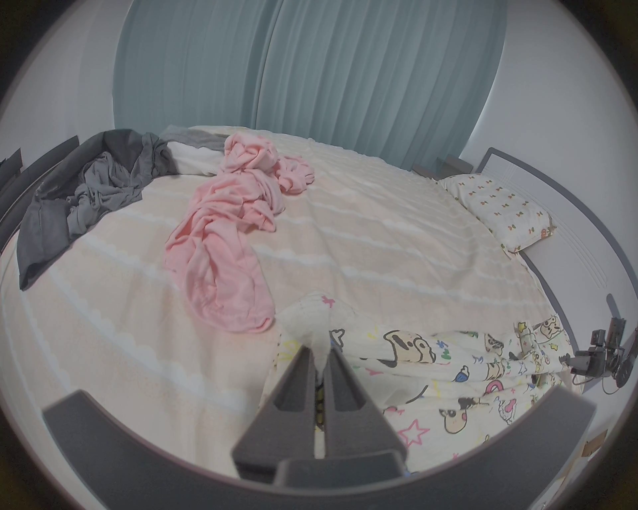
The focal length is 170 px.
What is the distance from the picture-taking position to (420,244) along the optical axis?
29.4 cm

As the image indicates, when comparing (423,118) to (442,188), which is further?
(423,118)

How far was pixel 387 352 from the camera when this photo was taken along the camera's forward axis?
120 mm

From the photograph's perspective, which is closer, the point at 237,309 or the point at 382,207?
the point at 237,309

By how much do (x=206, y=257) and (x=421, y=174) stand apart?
1545 mm

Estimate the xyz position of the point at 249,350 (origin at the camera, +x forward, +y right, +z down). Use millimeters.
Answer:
(121, -55, 76)

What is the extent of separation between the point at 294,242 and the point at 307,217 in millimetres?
64

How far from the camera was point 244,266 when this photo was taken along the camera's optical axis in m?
0.166

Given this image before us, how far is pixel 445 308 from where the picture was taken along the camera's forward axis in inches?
7.54

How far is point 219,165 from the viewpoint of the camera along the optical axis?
0.951 ft

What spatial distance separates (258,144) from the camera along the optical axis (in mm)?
217

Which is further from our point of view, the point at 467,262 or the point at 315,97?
the point at 315,97

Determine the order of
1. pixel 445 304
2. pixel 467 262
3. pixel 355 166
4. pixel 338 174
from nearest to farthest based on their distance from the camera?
pixel 445 304 < pixel 467 262 < pixel 338 174 < pixel 355 166

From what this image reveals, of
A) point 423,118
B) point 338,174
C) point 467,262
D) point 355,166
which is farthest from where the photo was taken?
point 423,118

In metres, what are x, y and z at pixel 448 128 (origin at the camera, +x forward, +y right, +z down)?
(0.988, 1.069, -1.038)

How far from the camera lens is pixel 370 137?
108.8cm

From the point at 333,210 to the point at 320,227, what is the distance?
0.221 feet

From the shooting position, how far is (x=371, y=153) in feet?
3.841

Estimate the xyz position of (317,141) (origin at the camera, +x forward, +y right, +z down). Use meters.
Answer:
(1.116, -0.004, -0.829)

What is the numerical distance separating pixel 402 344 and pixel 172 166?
49.2 cm

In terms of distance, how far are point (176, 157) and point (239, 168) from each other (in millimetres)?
203

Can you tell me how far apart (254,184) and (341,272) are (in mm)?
163

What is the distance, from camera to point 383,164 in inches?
33.87
